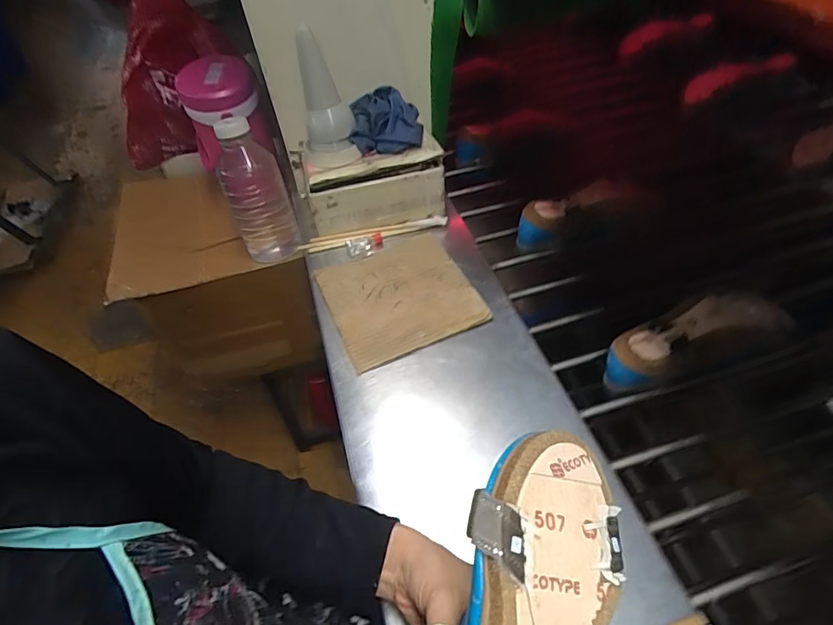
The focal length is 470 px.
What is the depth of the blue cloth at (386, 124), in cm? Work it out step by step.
Opposite edges: (350, 134), (423, 134)
Physical size ≈ 10.2 cm
Apparent size = 423 − 350 = 73 px
Depth = focal length × physical size / apparent size = 470 × 10.2 / 73 = 65.7 cm
